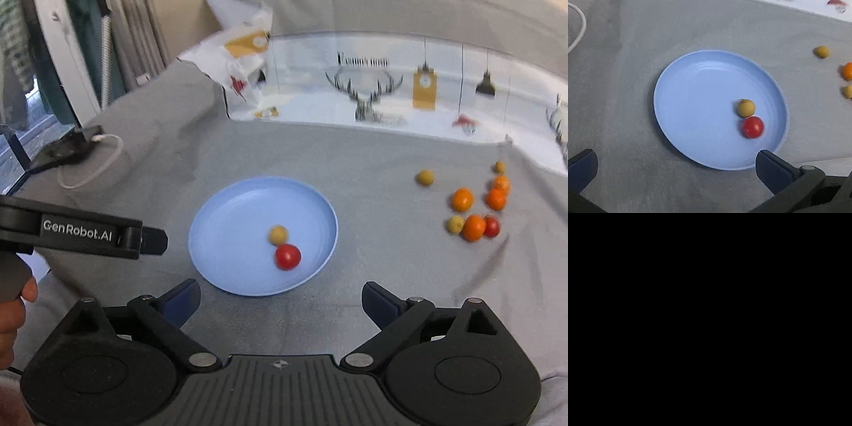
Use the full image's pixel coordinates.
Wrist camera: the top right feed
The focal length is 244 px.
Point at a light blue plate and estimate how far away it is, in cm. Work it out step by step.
Location: (685, 83)
Edges: (663, 70), (778, 149)
Size in the image = √((778 − 663)² + (149 − 70)²) = 140 px
Actual size ≈ 19.6 cm
Distance = focal length × actual size ÷ size in the image = 244 × 19.6 ÷ 140 = 34.2 cm
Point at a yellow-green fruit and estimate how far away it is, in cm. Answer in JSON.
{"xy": [747, 107], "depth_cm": 33.8}
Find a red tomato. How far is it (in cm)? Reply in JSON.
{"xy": [752, 127], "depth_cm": 31.7}
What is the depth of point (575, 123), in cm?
26.8
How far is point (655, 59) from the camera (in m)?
0.396
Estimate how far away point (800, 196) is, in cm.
7.0
